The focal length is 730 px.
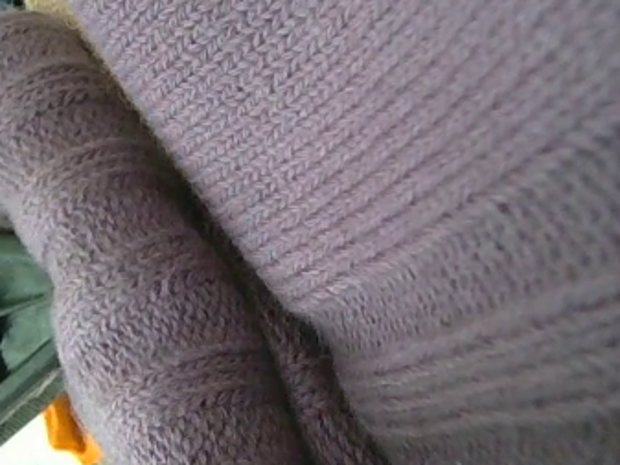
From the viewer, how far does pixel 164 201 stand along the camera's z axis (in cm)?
8.8

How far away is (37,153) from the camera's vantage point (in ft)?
0.296

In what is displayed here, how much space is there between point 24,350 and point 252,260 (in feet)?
0.164

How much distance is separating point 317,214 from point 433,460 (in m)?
0.027

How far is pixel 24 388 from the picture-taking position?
11.0cm

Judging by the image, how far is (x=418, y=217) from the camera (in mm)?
64

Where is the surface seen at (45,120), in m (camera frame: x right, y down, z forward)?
(-0.034, -0.014, 0.091)

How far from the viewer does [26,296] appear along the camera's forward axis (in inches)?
4.29

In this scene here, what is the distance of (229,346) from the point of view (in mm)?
80

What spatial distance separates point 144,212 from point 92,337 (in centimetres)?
1.6

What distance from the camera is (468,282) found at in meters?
0.062

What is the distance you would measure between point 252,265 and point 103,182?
0.069ft

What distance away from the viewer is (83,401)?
83 millimetres

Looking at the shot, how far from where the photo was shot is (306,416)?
0.081 metres

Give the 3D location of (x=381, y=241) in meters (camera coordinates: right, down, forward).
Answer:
(0.007, 0.001, 0.068)

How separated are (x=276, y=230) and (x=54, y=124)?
0.114ft

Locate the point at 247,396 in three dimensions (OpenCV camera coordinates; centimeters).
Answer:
(-0.7, 1.8, 7.8)

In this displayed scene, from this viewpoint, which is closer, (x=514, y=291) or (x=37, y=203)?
(x=514, y=291)
